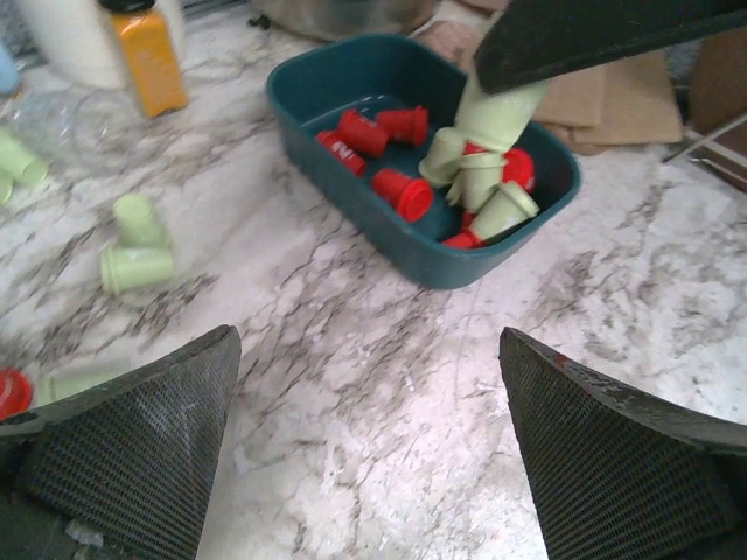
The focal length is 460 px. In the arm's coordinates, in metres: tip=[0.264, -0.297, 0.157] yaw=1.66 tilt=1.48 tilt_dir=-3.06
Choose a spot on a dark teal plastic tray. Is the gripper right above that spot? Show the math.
Dark teal plastic tray: at (375, 72)
Where the gripper would land: (334, 454)
Gap right in the image ≈ 0.020 m
Gap up in the image ≈ 0.345 m
Image right, in the arm's axes = (cos(yaw), sin(yaw)) = (cos(1.66), sin(1.66)) = (-0.089, 0.996)
Image up, in the arm's axes = (-sin(yaw), cos(yaw)) = (-0.996, -0.089)
Move = gap right · image right + gap up · image up = 0.020 · (-0.089, 0.996) + 0.345 · (-0.996, -0.089) = (-0.345, -0.011) m
Goal = tip + move = (0.264, -0.297) + (-0.345, -0.011) = (-0.081, -0.308) m
Length of the move = √((-0.345)² + (-0.011)²) = 0.345 m
Lined up (within 0.02 m)? 0.345 ≥ 0.02, so no
